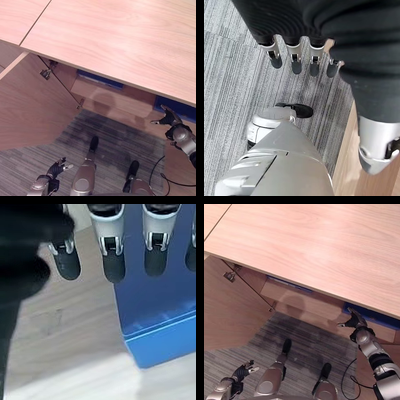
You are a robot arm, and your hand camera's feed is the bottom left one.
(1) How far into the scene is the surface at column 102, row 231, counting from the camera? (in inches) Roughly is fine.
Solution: 6 in or so.
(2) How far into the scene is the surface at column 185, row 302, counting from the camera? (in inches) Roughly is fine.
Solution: 9 in or so.
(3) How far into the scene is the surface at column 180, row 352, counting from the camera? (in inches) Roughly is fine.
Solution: 9 in or so.
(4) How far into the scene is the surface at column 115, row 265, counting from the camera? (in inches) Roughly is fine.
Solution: 7 in or so.
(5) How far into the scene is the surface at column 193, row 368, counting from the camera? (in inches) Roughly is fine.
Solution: 9 in or so.
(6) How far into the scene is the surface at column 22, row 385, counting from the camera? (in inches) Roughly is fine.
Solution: 12 in or so.
